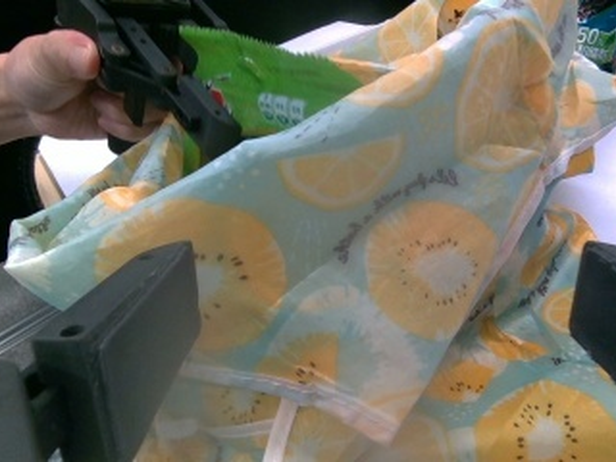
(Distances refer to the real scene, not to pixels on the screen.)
Measured point to point, pixel (397, 359) and pixel (591, 312) are 58 millimeters apart.
Looking at pixel (301, 156) and pixel (12, 129), the one further back is pixel (12, 129).
From pixel (355, 258) to pixel (12, 129) it is 293 millimeters.
The estimated depth of pixel (355, 258) from the camera is 125 millimeters.
Between pixel (397, 359) and pixel (591, 312), the one that comes first in depth is pixel (591, 312).
Between pixel (87, 62) and pixel (541, 362), the one that comes first in depth is pixel (541, 362).
